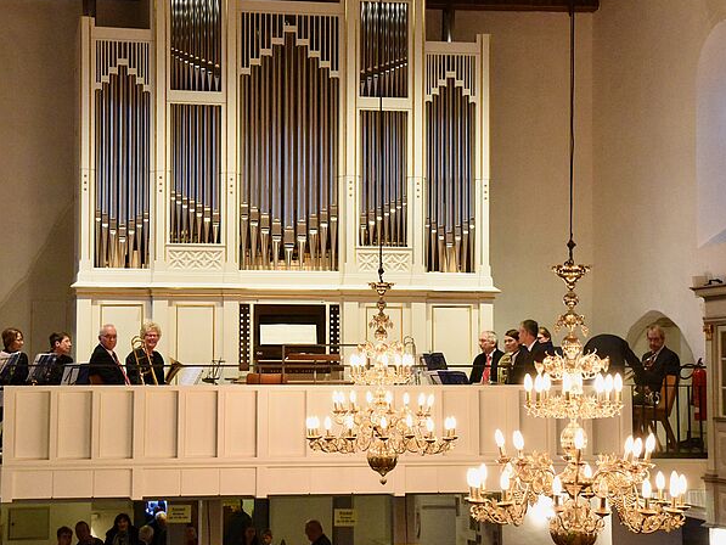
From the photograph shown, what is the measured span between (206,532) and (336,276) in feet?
12.5

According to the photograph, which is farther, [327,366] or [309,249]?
[309,249]

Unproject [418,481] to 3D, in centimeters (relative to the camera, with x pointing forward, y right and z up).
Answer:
(1390, 58, -215)

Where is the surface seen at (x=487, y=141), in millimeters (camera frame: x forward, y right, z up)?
(17208, 1584, 1670)

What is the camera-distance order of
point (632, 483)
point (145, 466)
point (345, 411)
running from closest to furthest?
point (632, 483) < point (345, 411) < point (145, 466)

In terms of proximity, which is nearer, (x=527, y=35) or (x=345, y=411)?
(x=345, y=411)

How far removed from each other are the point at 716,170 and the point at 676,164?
33.1 inches

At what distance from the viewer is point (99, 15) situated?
59.4 feet

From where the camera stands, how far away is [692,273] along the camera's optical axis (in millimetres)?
15959

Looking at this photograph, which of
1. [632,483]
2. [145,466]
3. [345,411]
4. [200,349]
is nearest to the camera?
[632,483]

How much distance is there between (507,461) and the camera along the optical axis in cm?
805

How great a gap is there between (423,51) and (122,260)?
465 cm

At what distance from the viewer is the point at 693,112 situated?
15937 mm

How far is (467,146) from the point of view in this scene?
17201 millimetres

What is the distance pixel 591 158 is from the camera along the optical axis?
19256 mm

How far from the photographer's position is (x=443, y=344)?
1682 centimetres

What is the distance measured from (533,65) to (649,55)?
221 cm

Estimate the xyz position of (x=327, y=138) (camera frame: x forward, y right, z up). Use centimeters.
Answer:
(1687, -44, 169)

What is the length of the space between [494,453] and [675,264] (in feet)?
12.8

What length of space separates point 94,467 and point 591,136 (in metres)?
9.28

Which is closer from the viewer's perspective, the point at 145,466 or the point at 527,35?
the point at 145,466

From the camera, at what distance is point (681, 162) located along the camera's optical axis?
53.6ft

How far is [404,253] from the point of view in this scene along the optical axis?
16.8 metres
